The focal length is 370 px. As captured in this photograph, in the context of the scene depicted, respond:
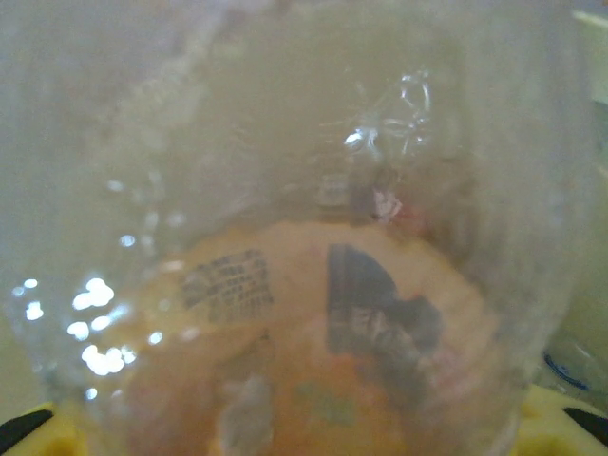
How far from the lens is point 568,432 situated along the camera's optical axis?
5.5 centimetres

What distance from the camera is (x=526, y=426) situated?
0.190 feet

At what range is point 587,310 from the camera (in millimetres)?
192

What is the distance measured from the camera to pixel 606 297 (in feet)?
0.591

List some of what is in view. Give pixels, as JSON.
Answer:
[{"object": "orange label", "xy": [304, 286]}]

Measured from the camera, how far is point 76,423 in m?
0.063

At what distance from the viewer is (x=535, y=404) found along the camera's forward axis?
0.208 ft

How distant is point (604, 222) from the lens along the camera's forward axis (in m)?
0.172

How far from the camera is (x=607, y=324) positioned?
0.180 metres

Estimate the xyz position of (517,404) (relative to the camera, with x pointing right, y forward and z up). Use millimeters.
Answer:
(40, 68, -32)

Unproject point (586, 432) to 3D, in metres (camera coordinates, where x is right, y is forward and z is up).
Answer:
(0.042, 0.055, -0.030)
